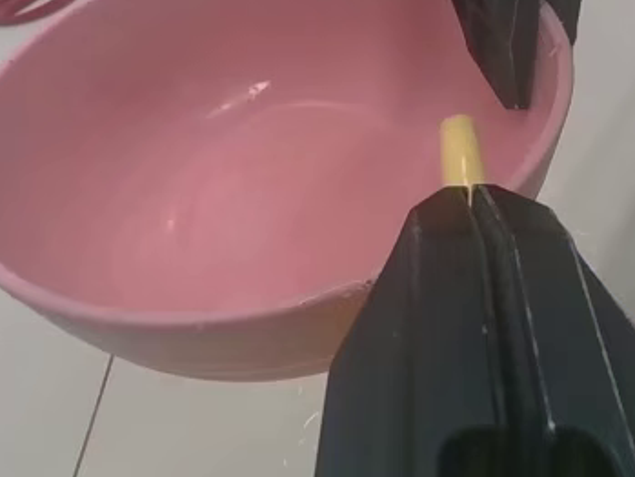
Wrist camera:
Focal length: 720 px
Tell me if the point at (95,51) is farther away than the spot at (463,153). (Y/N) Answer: Y.
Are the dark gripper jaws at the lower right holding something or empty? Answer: They are holding a small pale yellow piece.
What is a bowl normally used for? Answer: It is normally used for holding food or other items.
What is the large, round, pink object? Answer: It is a bowl.
